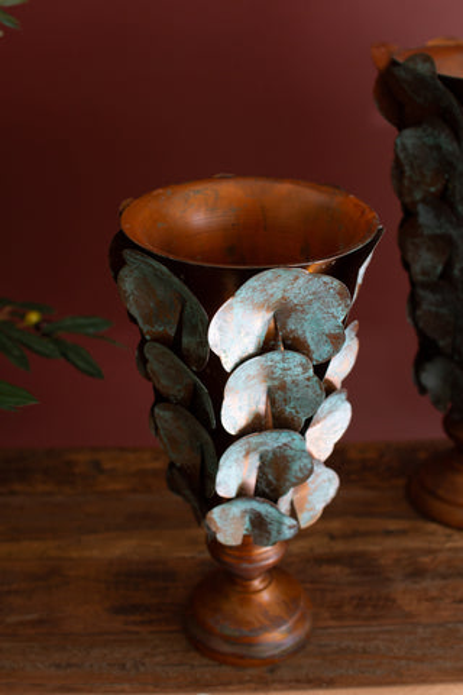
**Check whether the turned pedestal base at pixel <248, 607> lies at a greater depth than the patina leaf at pixel <284, 314>. Write 1 for yes and 0 for no.**
1

**Pick the farther one: point <329, 241> or point <158, 548>.**
point <158, 548>

**Estimate the camera's range to the copper vase at pixel <246, 377>. I need it in cm.**
69.3 cm

**Which sits closer to the camera, point <381, 517> or the vase rim at pixel <245, 213>, in this frame?**
the vase rim at pixel <245, 213>

**Quick one: depth of point <437, 20>? I need it in cm.**
94.7 cm

**Please give distance of the patina leaf at pixel <284, 314> from the vase rim at pixel <245, 213>. I need it in cm.**
12.4 cm

